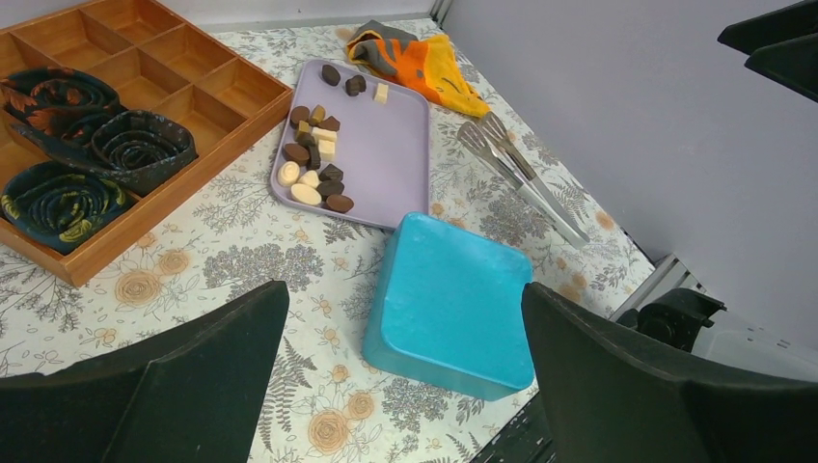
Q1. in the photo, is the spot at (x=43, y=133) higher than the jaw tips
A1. Yep.

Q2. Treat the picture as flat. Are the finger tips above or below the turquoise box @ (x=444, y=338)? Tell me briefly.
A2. The finger tips appear above the turquoise box @ (x=444, y=338) in the picture.

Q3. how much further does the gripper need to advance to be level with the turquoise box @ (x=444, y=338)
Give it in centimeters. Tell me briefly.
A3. Still 11.8 centimeters.

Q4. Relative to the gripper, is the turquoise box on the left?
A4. nope

